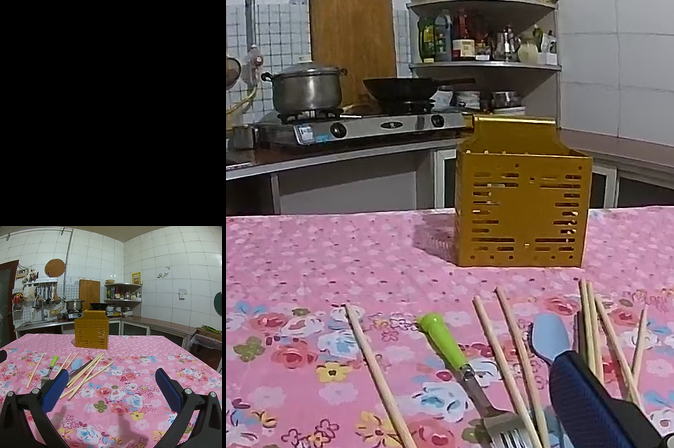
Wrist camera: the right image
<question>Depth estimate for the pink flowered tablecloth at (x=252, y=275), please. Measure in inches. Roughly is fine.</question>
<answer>17</answer>
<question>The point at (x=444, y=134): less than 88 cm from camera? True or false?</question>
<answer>false</answer>
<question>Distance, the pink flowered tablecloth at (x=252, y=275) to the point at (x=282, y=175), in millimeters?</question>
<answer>812</answer>
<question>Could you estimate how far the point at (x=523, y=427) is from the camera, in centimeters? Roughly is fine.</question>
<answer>24</answer>
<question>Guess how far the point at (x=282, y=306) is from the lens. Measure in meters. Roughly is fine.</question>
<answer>0.36</answer>
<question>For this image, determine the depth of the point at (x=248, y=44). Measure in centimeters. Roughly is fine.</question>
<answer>144</answer>
